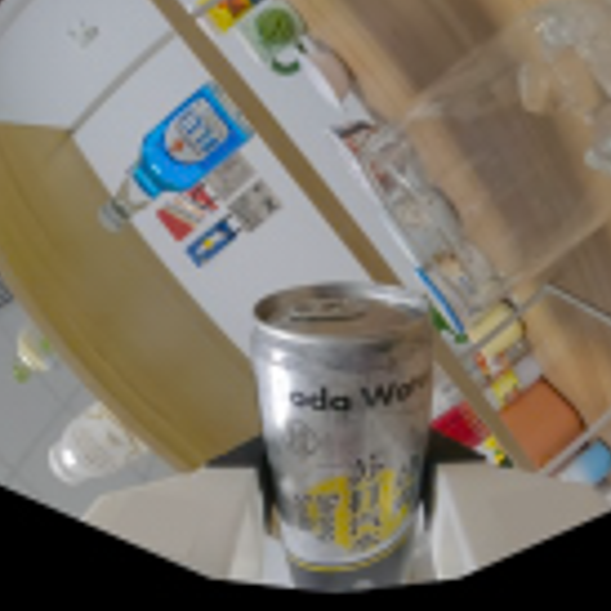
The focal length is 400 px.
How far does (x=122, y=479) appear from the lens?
5.656ft

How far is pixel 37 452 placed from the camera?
4.446 ft

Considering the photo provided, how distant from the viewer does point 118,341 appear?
0.794 ft

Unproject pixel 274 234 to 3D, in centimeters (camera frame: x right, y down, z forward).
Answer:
(-16.6, -36.7, 200.6)

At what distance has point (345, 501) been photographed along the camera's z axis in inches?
3.84

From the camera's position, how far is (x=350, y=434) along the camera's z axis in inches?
3.60

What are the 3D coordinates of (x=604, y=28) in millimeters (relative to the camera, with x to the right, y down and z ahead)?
(87, -77, 65)

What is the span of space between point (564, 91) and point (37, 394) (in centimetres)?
214.8

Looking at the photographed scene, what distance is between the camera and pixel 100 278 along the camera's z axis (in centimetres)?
26.2

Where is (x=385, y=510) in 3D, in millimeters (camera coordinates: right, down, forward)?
(22, 61, 100)

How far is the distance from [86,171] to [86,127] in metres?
1.955

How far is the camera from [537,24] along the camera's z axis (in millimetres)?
76

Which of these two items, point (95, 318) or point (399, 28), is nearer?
point (95, 318)

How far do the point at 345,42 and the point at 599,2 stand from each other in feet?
1.409

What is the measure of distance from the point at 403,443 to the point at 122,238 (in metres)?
0.312

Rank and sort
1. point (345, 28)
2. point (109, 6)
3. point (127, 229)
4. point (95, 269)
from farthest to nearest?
point (109, 6) > point (345, 28) > point (127, 229) > point (95, 269)

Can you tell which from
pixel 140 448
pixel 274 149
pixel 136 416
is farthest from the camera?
pixel 140 448

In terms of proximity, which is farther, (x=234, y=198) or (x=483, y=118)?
(x=234, y=198)

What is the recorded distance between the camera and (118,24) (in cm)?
156.0

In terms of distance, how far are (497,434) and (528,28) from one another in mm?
226

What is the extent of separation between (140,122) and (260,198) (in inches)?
30.97

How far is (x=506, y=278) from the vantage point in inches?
3.64

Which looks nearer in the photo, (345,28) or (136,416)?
(136,416)
